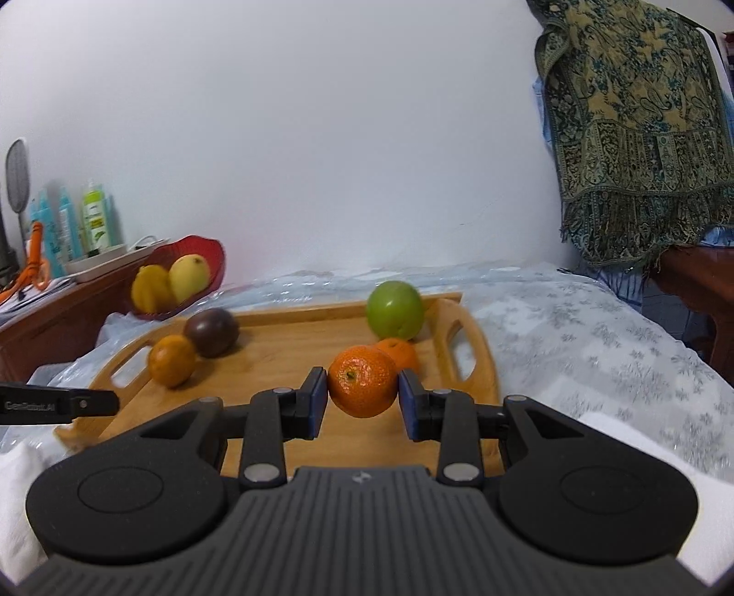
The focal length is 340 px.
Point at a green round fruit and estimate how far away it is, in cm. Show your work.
Location: (393, 305)
Edge pixels: (366, 308), (423, 310)
Apparent size = √((423 - 366)² + (310 - 308)²) = 57 px
True size ≈ 5.4 cm
Depth = focal length · true size / apparent size = 340 · 5.4 / 57 = 32.2 cm
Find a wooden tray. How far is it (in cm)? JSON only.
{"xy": [281, 342], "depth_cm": 36.0}
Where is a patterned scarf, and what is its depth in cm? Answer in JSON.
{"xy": [618, 85], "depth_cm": 44.6}
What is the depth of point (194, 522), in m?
0.04
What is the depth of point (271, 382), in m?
0.29
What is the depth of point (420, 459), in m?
0.19
